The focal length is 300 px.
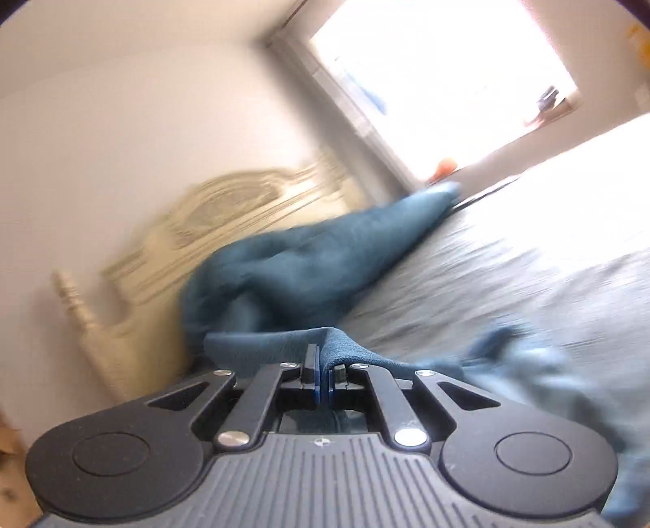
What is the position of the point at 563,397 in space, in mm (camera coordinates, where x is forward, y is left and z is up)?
(221, -253, -130)

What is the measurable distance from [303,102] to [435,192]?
140.6 cm

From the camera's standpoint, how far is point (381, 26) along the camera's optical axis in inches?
69.33

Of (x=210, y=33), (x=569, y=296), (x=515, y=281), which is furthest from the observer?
(x=210, y=33)

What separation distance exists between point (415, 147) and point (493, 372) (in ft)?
7.345

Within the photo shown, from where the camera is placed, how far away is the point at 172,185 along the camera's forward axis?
4.327ft

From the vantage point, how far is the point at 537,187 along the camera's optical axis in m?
0.814

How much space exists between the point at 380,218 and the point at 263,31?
2.107m

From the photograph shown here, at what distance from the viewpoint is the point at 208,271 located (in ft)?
3.623

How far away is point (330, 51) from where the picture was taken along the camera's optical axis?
2.081 metres

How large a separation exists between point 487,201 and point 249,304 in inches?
39.23

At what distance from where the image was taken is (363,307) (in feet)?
3.098

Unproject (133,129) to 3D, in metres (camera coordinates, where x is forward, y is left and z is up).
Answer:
(1.246, 1.017, 0.776)

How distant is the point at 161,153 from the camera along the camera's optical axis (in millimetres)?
1325

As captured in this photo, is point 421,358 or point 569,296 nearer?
point 569,296

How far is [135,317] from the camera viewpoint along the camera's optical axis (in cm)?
102.8

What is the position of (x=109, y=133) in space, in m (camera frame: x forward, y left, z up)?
(1.152, 1.114, 0.733)

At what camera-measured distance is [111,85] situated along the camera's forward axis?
118.1 cm

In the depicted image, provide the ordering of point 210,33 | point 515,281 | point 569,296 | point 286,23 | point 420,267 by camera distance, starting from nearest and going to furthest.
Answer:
point 569,296
point 515,281
point 420,267
point 210,33
point 286,23

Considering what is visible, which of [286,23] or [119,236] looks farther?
[286,23]

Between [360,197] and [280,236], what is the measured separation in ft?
3.032

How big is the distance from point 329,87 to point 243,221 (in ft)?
4.537
